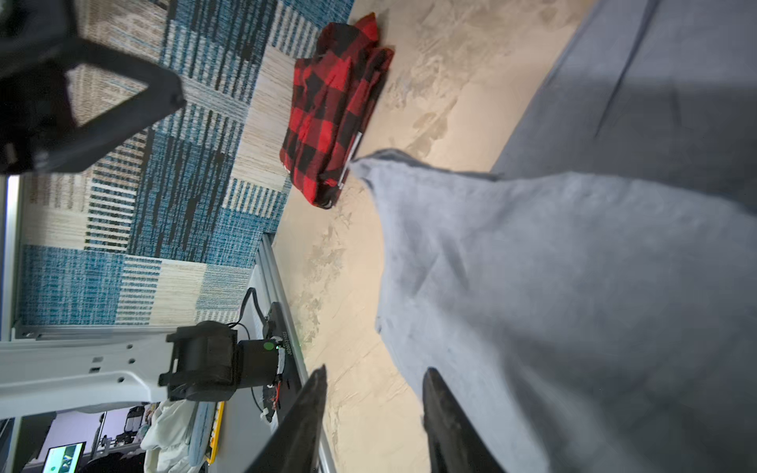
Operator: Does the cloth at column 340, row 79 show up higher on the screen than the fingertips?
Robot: yes
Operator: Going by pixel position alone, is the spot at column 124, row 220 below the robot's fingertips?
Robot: no
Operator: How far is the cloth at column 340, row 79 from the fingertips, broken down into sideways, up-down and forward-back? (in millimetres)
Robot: left: 37 mm, up: 99 mm, forward: 313 mm
